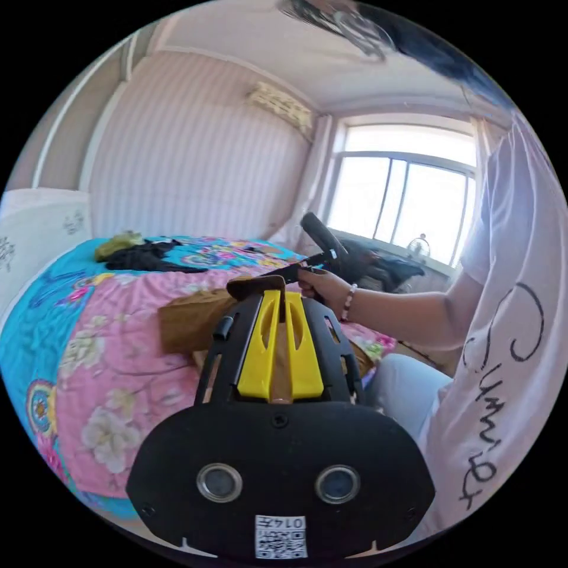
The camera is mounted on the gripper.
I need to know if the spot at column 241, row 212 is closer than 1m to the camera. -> no
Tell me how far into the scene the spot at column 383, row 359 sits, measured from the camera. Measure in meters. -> 0.59m
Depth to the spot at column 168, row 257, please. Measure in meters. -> 1.06m
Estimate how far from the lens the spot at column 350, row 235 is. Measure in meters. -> 2.41m
